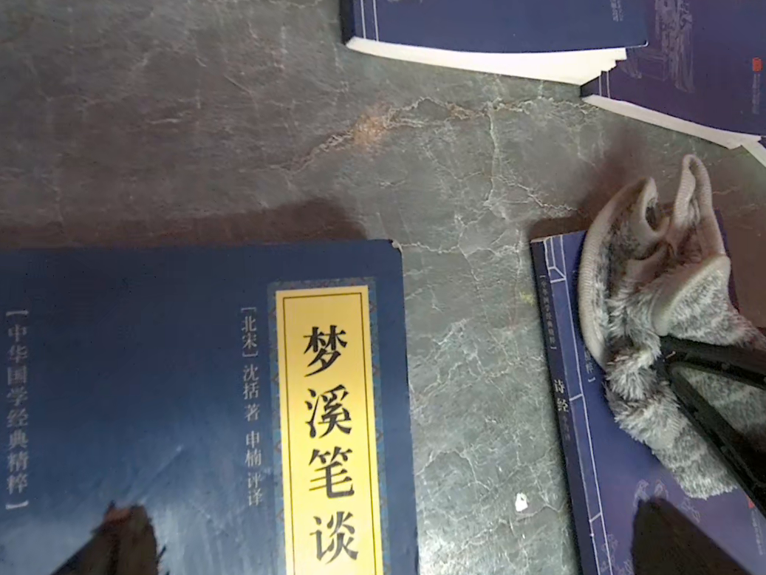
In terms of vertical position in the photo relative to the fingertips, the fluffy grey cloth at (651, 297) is further up.
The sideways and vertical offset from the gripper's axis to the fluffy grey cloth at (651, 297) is 11.0 cm to the right and 2.8 cm down.
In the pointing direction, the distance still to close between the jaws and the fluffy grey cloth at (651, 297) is 11.9 cm.
